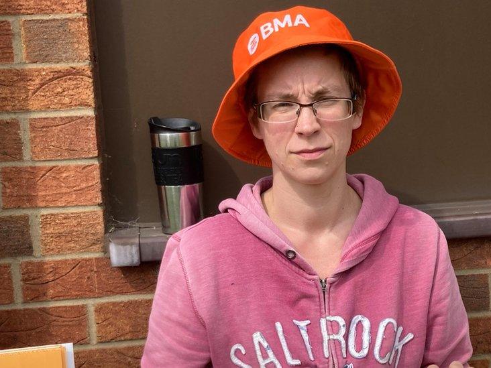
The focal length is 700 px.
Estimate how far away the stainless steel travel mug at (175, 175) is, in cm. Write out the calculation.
Edges: (173, 117), (185, 227)
Actual size: about 34.9 cm
Size in pixels = sqrt((185 - 173)^2 + (227 - 117)^2) = 111 px
Depth = focal length * actual size / size in pixels = 700 * 34.9 / 111 = 220.1 cm
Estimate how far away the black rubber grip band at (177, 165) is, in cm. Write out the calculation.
Edges: (152, 164), (203, 164)
Actual size: about 16.1 cm
Size in pixels = 203 - 152 = 51 px
Depth = focal length * actual size / size in pixels = 700 * 16.1 / 51 = 221.0 cm
